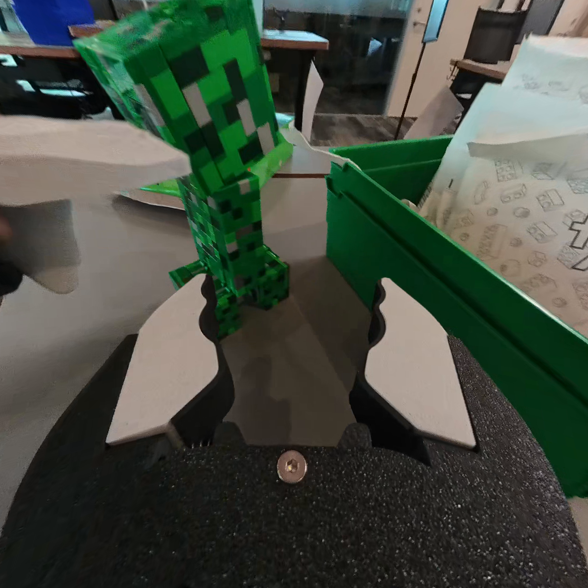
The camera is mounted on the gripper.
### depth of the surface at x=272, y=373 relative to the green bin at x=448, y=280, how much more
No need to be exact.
0.06m.

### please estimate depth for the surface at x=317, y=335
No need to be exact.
0.25m.

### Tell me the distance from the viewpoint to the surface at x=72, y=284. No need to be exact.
0.10m.

